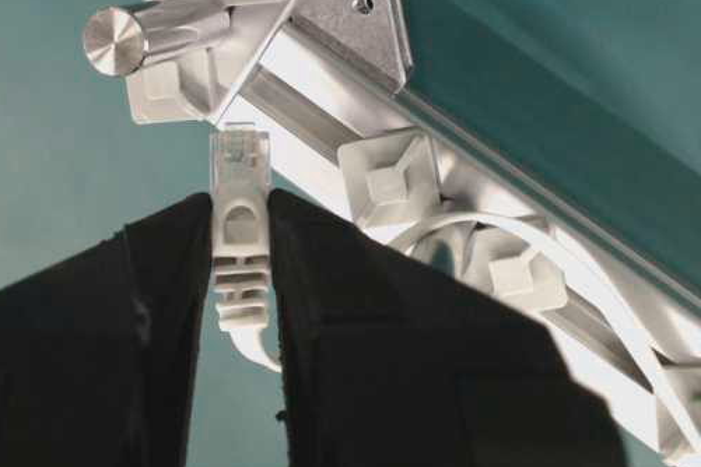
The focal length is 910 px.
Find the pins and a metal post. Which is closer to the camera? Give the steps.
Pins: at (393, 181), depth ≈ 19.1 cm
Metal post: at (154, 32), depth ≈ 15.9 cm
Depths: 15.9 < 19.1
Closer to the camera: metal post
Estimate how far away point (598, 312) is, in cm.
19.3
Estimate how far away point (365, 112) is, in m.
0.196
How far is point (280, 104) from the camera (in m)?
0.205
